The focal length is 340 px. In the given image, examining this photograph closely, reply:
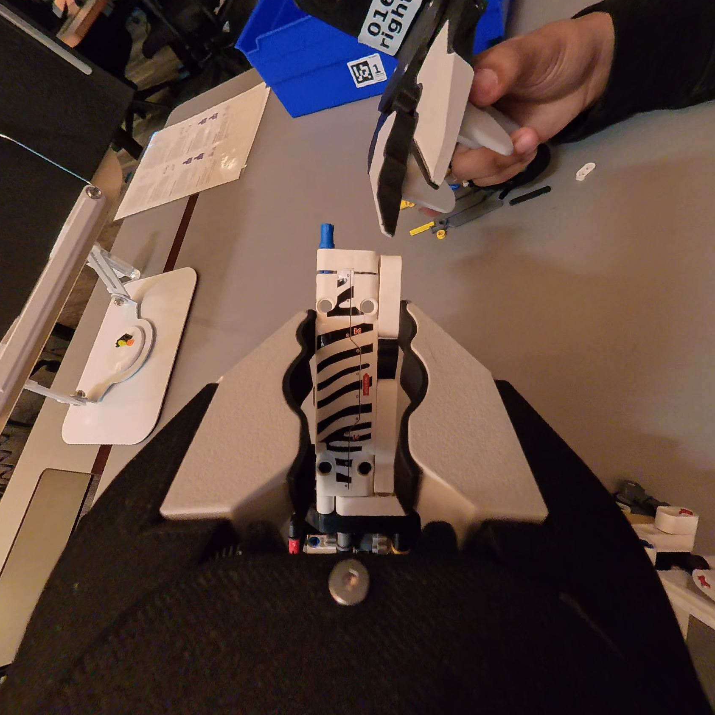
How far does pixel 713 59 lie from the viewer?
0.236m

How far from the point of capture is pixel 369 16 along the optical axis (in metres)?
0.214

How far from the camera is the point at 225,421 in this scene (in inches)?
3.23

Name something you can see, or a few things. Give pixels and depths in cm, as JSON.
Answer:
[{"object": "blue plastic bin", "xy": [301, 55], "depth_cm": 38.5}, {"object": "little white link", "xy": [585, 170], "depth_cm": 26.8}, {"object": "white brick-built model", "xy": [347, 382], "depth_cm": 12.6}, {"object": "blue peg", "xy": [326, 235], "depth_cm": 13.4}, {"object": "printed sheet", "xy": [199, 157], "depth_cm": 54.6}, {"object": "matte grey table", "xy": [565, 337], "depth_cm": 23.6}]

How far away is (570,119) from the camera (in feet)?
0.830

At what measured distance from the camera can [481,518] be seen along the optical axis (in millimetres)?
64

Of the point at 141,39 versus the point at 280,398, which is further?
the point at 141,39

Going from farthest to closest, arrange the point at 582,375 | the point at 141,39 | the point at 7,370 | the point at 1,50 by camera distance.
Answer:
the point at 141,39 → the point at 1,50 → the point at 7,370 → the point at 582,375

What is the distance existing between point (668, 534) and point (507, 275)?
0.187 meters

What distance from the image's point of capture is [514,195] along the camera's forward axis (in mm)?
292

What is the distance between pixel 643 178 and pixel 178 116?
29.83 inches

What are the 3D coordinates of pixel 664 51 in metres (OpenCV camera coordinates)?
(0.214, -0.214, 0.234)

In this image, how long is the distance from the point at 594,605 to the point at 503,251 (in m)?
0.269

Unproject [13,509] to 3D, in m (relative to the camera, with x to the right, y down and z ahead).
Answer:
(-0.409, 0.180, 0.409)

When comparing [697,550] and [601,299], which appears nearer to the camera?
[697,550]

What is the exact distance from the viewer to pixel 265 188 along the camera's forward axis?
44.1 cm

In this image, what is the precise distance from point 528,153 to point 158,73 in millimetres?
3685

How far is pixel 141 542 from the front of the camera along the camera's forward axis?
0.194 feet
